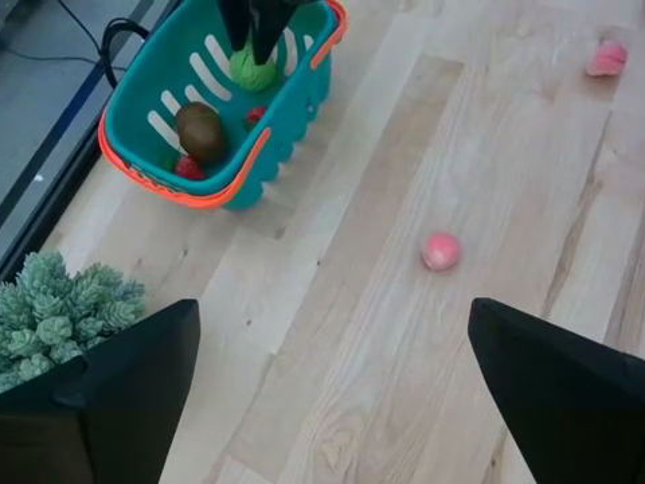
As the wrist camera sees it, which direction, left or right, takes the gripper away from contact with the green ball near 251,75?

right

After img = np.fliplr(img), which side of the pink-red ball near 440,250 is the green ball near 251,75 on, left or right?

right

